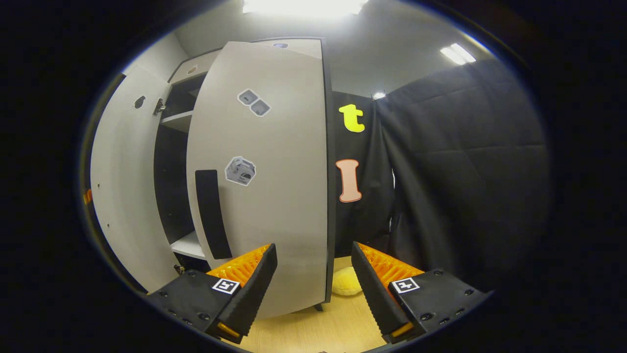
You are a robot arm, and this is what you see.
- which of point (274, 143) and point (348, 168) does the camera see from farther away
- point (348, 168)
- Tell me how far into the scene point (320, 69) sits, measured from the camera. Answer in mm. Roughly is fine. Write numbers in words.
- two hundred seventy-nine millimetres
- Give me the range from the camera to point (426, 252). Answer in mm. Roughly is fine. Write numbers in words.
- six hundred thirty-three millimetres
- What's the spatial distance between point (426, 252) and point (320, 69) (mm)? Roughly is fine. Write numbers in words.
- one thousand fifty-six millimetres
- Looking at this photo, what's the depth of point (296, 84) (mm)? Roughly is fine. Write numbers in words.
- two hundred sixty-one millimetres
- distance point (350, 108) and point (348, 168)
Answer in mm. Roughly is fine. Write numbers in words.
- five hundred forty millimetres
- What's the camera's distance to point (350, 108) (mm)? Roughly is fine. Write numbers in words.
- one thousand forty-three millimetres
